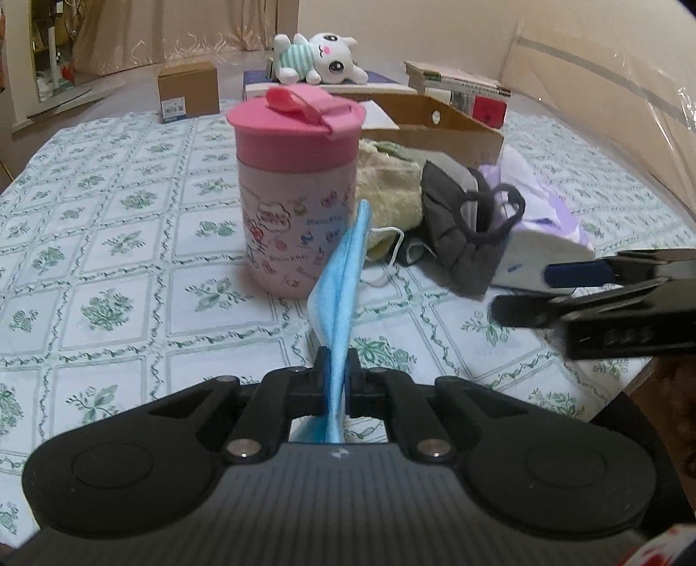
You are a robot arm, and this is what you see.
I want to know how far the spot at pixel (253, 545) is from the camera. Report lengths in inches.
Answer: Approx. 1.4 in
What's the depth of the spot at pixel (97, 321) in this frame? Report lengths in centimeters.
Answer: Approx. 20.5 cm
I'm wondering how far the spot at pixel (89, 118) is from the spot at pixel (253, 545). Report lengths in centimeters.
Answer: Approx. 96.3 cm
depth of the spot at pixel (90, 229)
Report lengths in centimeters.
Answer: Approx. 28.2 cm
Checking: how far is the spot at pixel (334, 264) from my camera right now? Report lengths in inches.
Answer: Approx. 7.2 in
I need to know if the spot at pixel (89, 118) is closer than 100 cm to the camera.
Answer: Yep
